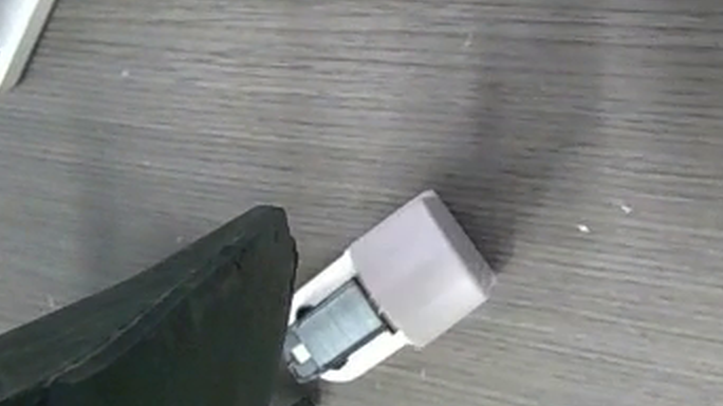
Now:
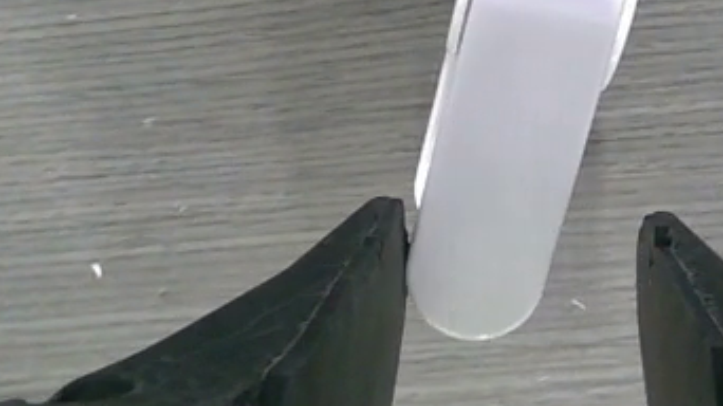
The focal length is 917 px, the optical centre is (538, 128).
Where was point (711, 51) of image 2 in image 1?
[532, 287]
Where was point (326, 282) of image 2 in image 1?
on the gripper
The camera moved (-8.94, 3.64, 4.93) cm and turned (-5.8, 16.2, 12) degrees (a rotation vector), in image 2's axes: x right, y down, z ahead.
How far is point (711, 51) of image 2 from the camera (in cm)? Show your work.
Same point in image 1: (532, 287)
Lens distortion: small
Without the rotation = (532, 287) rotated by (5.8, -16.2, -12) degrees = (294, 222)
Parallax in x = 294 - 711 = -417 px
Pixels from centre = 294 - 538 = -244 px
Depth = (focal length · move right - pixels from centre · move ahead) / parallax = (917 · (-8.94) - (-244) · 4.93) / (-417) = (-8197.98 - (-1202.92)) / (-417) = -6995.06 / (-417) = 16.8 cm
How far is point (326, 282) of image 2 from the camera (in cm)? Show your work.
Same point in image 1: it moves with the camera, so can't triangulate
Depth ≈ 10.6 cm
